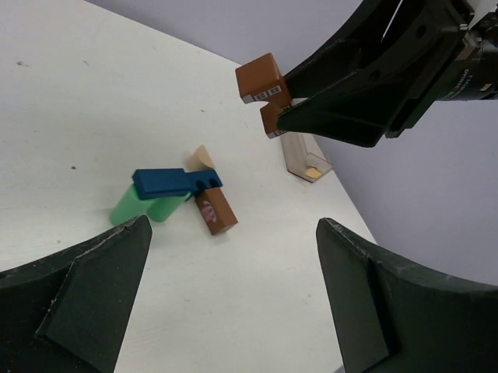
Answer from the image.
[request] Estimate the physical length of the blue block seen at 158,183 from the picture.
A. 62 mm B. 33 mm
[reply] A. 62 mm
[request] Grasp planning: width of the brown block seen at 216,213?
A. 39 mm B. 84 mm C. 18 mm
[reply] A. 39 mm
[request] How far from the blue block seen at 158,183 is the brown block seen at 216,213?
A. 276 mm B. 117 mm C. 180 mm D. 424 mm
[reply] B. 117 mm
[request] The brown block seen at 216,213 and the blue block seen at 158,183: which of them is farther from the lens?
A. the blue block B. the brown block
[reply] B. the brown block
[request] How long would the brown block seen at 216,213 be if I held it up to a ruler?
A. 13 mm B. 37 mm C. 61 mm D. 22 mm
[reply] C. 61 mm
